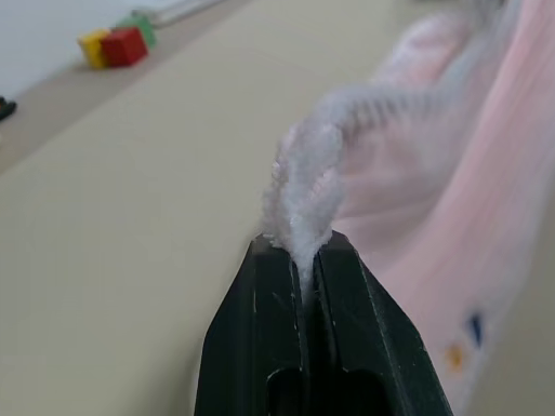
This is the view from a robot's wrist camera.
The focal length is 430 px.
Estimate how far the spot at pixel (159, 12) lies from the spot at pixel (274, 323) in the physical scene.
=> approx. 69.4 centimeters
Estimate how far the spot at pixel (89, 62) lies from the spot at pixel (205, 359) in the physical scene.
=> approx. 61.0 centimeters
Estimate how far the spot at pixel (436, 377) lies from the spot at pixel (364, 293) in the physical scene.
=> approx. 1.6 centimeters
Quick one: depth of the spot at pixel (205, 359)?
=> approx. 6.1 centimeters
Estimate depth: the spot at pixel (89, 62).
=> approx. 57.0 centimeters
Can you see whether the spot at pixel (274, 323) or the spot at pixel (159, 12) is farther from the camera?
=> the spot at pixel (159, 12)
